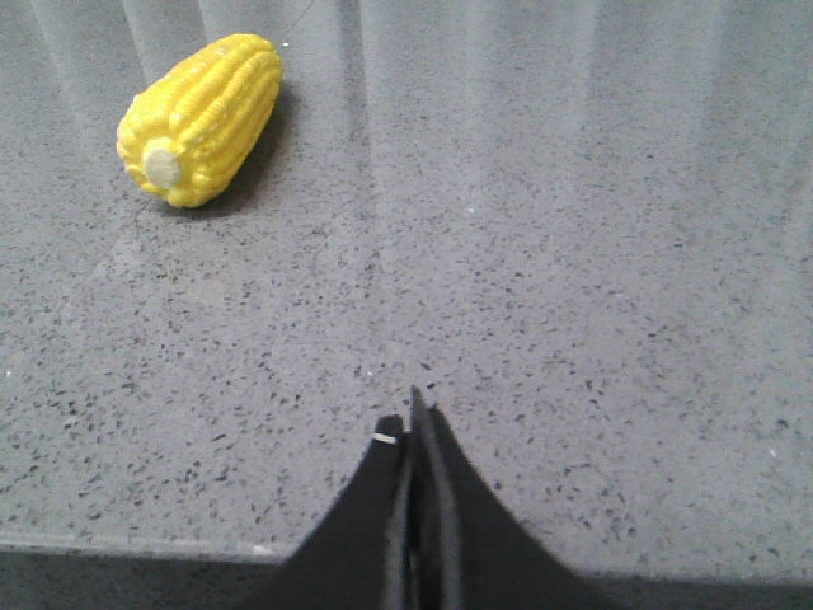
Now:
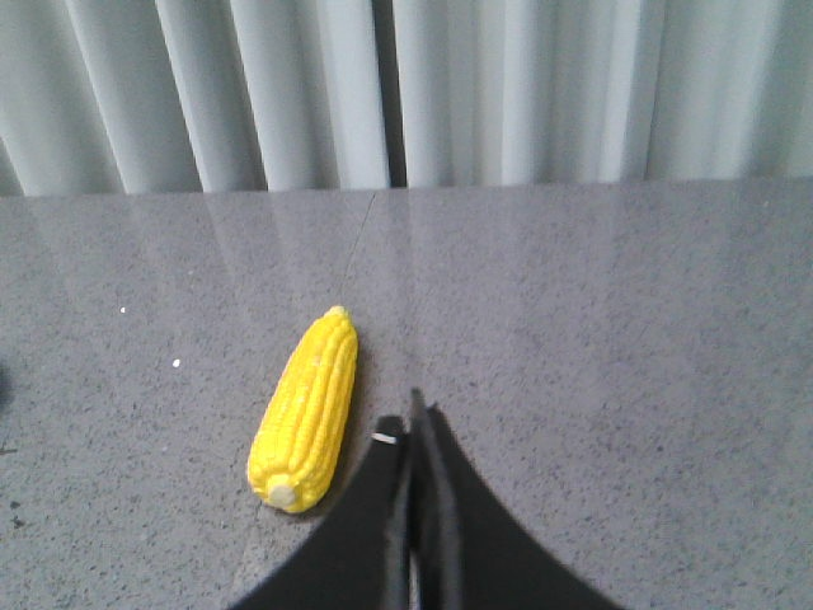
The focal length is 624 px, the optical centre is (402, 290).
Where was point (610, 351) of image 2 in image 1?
[590, 91]
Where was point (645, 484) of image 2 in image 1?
[634, 183]
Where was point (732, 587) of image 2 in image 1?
[747, 258]
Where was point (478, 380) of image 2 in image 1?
[430, 114]
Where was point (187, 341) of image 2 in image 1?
[75, 91]
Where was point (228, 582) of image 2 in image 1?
[86, 271]
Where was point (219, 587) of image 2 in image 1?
[73, 275]
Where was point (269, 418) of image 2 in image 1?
[150, 88]
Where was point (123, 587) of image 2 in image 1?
out of view
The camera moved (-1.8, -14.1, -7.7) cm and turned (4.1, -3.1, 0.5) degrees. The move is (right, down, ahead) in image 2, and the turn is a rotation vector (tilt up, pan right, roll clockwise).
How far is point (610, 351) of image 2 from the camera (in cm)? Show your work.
Same point in image 1: (590, 91)
Lens distortion: small
Corrected for the turn = (590, 91) rotated by (-4.1, 3.1, -0.5) degrees = (622, 134)
Disparity in y = 134 − 351 = -217 px
Pixels from centre = 134 − 290 = -156 px
Depth = (focal length × move down − pixels from centre × move ahead) / disparity = (624 × (-14.1) − (-156) × (-7.7)) / (-217) = (-8798.4 − 1201.2) / (-217) = -9999.6 / (-217) = 46.1 cm
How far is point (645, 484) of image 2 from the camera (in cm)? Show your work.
Same point in image 1: (634, 183)
Lens distortion: small
Corrected for the turn = (634, 183) rotated by (-4.1, 3.1, -0.5) degrees = (670, 224)
Disparity in y = 224 − 484 = -260 px
Pixels from centre = 224 − 290 = -66 px
Depth = (focal length × move down − pixels from centre × move ahead) / disparity = (624 × (-14.1) − (-66) × (-7.7)) / (-260) = (-8798.4 − 508.2) / (-260) = -9306.6 / (-260) = 35.8 cm
